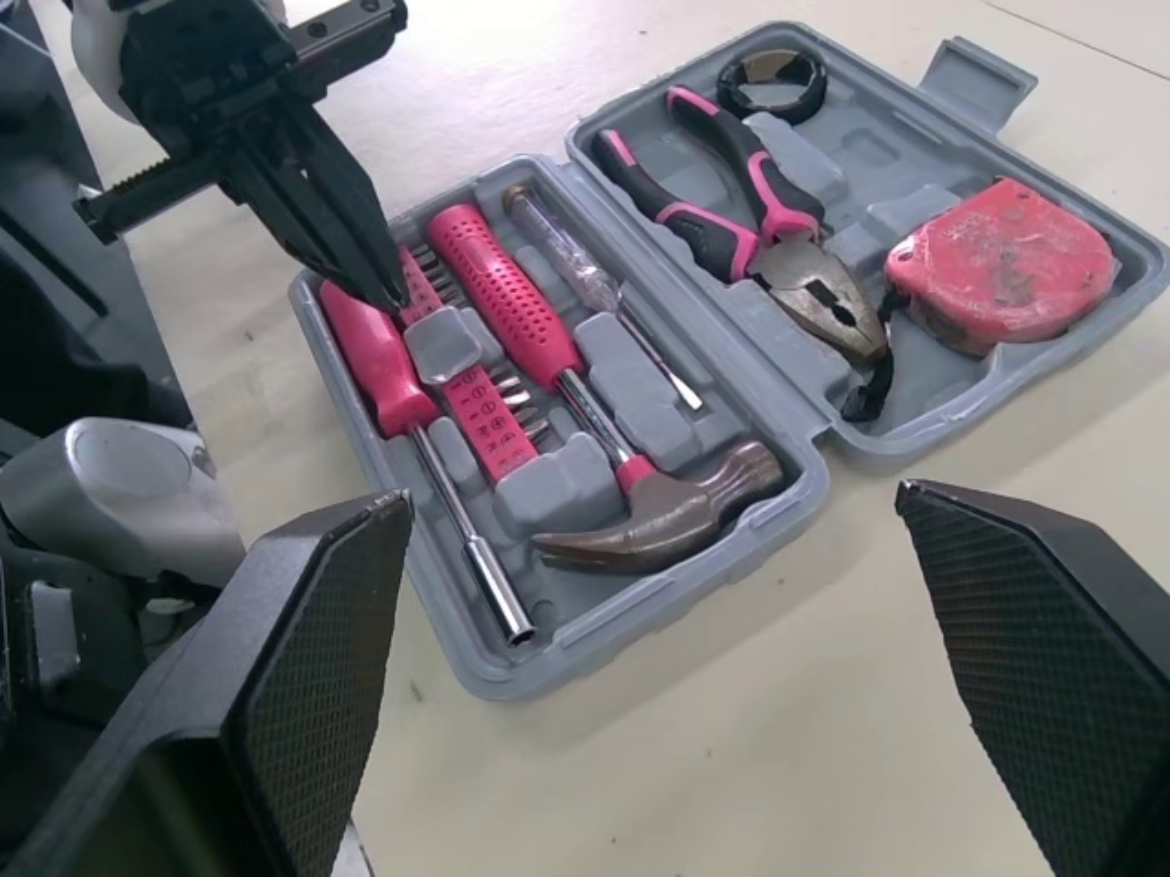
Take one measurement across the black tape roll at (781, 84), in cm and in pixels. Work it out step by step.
True size: about 4.5 cm
Endpoints: (720, 78), (825, 89)
Size in the image = sqrt((825 - 720)^2 + (89 - 78)^2) = 106 px
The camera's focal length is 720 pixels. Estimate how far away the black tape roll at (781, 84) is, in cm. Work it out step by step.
Distance = focal length * true size / size in the image = 720 * 4.5 / 106 = 30.6 cm
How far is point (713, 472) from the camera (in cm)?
21.6
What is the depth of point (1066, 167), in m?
0.272
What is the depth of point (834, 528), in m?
0.215
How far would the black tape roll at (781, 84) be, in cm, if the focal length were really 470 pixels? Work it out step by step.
Distance = focal length * true size / size in the image = 470 * 4.5 / 106 = 20.0 cm
